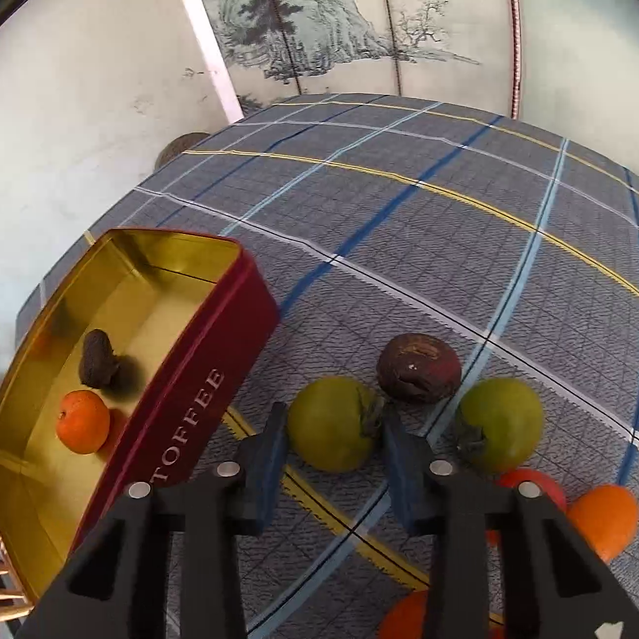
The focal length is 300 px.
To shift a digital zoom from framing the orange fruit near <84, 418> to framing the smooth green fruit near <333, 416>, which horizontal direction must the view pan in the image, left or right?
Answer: Right
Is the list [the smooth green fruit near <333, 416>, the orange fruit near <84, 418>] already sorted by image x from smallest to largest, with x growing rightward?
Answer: No
